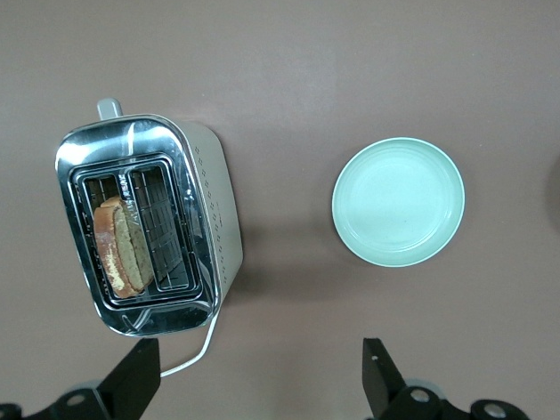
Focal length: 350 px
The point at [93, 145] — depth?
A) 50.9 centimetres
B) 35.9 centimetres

B

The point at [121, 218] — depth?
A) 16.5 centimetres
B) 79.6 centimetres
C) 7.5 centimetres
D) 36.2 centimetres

D

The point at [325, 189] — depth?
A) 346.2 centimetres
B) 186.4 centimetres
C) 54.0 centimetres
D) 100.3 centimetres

C

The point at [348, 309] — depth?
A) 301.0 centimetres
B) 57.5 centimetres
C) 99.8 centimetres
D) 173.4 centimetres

B

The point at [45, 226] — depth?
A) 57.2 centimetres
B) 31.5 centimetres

A

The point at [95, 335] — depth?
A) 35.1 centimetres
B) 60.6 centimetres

B

